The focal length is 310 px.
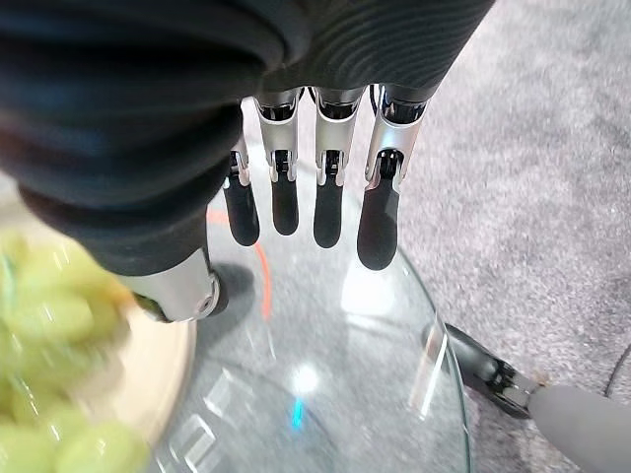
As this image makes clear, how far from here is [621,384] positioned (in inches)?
19.66

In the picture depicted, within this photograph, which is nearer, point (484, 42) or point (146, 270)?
point (146, 270)

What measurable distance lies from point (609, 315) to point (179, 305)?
737mm

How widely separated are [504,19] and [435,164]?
1.493 ft

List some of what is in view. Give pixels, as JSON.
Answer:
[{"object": "grapes", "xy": [50, 326]}]

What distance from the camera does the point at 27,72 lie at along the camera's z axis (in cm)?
3.4

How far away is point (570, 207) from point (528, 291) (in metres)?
0.201

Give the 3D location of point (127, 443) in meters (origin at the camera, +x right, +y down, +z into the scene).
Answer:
(-0.080, 0.088, 0.142)

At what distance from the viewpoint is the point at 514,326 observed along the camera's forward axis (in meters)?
0.540

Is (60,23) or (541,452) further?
(541,452)

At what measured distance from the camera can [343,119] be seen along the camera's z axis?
0.118 metres

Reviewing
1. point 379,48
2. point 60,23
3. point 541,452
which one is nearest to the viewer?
point 60,23

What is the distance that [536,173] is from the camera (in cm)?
62.9

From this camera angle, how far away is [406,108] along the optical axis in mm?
98

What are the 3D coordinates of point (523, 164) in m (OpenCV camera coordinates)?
(0.454, -0.181, 0.638)

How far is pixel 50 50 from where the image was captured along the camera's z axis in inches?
1.31

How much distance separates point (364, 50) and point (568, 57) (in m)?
0.986

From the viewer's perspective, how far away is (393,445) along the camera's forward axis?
0.162m
